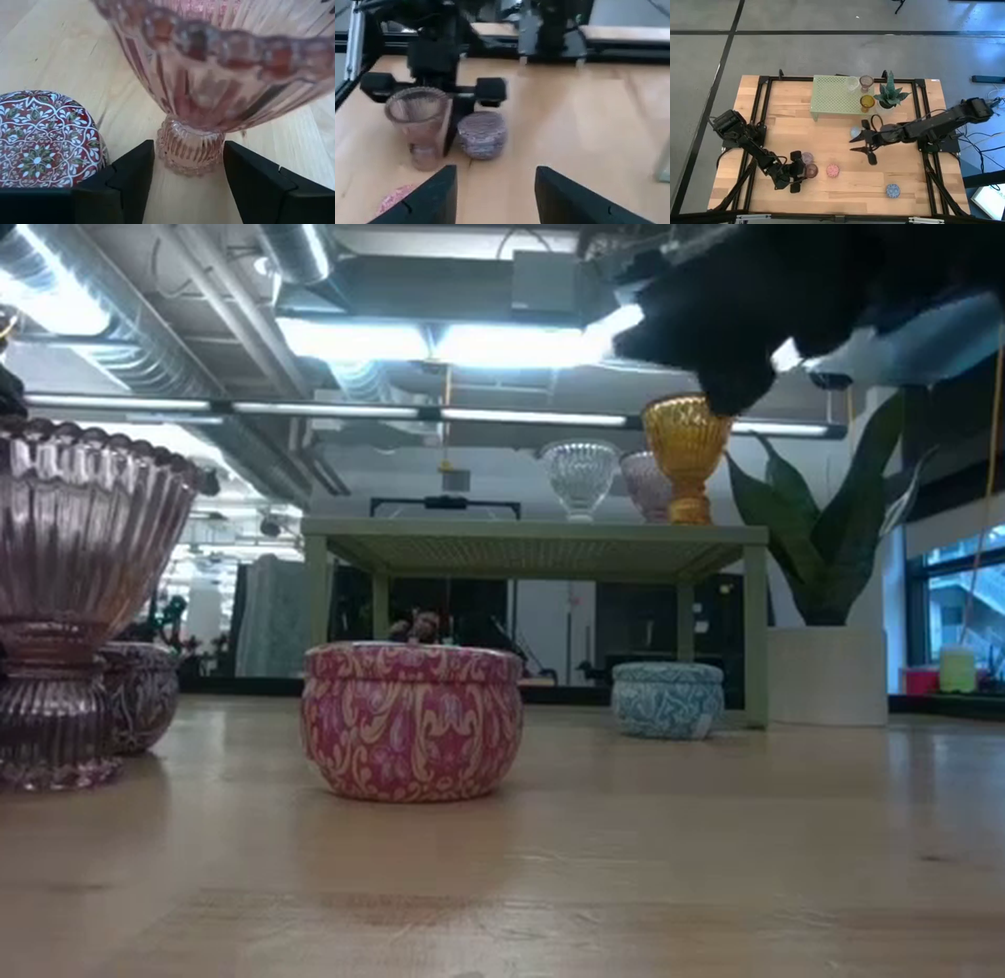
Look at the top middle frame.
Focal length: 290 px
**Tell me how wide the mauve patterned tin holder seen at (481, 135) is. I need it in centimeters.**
6.0 cm

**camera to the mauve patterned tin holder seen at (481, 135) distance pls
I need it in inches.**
13.6 in

